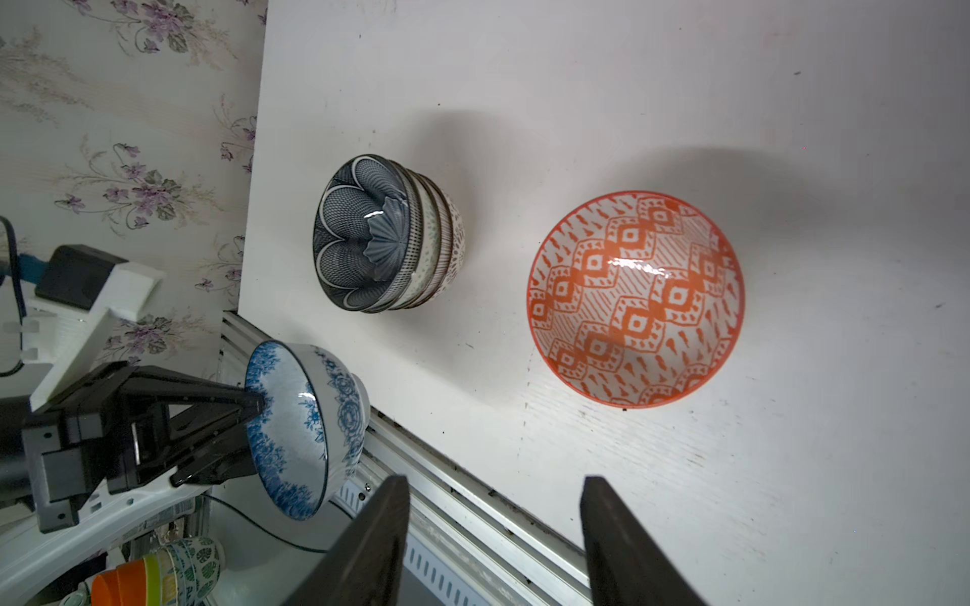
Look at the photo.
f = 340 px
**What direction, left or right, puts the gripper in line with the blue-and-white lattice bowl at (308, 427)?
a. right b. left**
b. left

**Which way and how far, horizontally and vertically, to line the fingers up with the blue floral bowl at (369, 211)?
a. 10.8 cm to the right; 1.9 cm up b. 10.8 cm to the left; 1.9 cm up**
b. 10.8 cm to the left; 1.9 cm up

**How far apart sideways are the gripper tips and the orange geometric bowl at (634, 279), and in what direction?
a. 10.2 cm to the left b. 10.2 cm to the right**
b. 10.2 cm to the right

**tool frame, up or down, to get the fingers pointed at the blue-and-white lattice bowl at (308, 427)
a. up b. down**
b. down

